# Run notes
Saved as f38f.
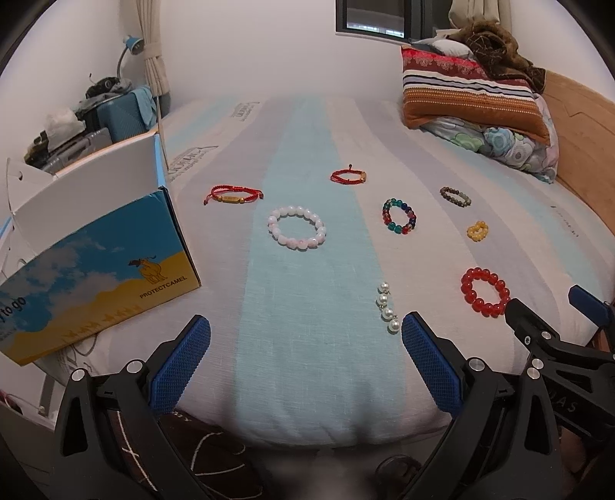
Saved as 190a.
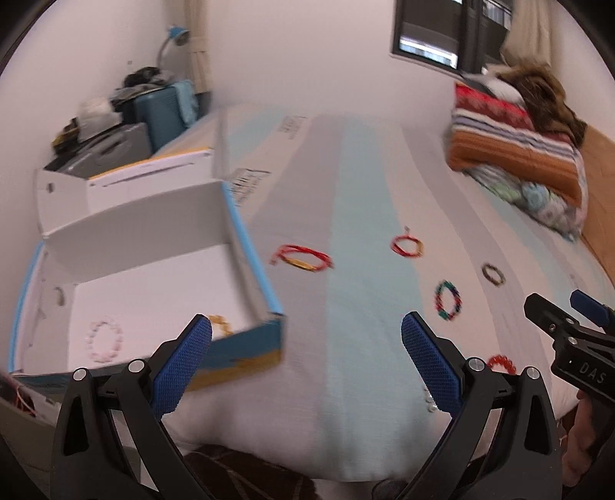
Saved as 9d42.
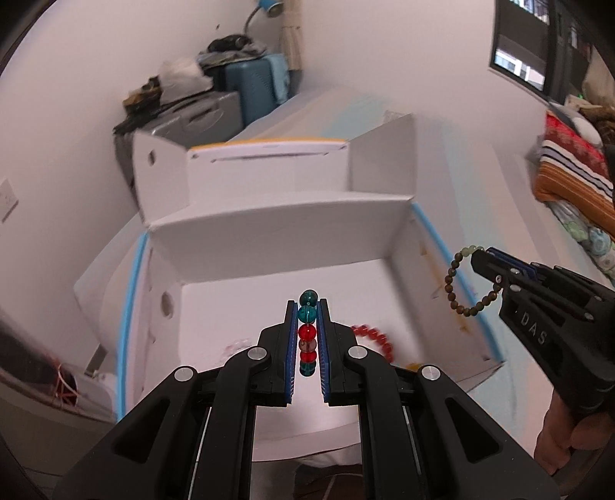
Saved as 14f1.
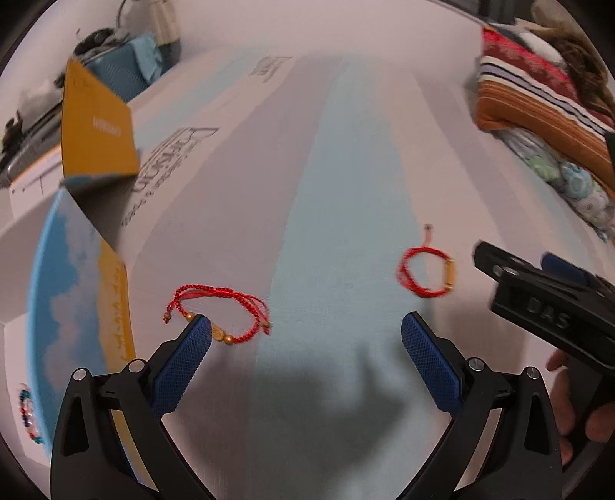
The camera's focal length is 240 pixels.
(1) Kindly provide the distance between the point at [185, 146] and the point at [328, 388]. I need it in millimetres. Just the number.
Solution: 403
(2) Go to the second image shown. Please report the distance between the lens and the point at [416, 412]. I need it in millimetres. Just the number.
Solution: 211
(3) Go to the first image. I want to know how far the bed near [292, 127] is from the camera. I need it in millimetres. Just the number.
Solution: 711
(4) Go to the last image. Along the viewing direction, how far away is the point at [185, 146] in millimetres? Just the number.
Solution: 338
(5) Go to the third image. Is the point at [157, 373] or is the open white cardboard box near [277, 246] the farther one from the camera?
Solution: open white cardboard box near [277, 246]
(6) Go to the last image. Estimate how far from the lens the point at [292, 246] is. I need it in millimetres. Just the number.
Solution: 224
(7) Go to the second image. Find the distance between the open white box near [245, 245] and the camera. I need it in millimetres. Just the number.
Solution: 223
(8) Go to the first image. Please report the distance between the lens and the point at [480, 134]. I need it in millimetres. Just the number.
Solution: 672
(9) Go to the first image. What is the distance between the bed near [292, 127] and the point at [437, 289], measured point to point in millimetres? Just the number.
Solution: 691
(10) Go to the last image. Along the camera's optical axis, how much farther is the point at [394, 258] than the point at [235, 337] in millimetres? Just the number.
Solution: 53
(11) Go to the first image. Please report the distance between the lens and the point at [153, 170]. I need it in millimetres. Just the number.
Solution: 310
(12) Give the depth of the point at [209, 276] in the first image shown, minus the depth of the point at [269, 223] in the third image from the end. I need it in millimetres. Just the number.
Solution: -197
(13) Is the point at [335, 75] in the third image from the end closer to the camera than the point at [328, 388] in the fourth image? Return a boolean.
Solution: false
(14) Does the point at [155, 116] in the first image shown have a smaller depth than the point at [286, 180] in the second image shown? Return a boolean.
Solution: false
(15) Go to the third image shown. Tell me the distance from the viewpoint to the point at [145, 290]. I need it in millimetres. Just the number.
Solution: 201
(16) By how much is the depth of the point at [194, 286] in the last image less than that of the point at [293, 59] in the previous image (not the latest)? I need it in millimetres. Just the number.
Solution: 669
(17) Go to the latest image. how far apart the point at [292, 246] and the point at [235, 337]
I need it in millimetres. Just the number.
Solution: 99
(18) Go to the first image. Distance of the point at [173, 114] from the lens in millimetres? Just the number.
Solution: 931
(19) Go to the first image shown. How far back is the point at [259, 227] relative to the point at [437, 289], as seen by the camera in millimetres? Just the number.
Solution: 63
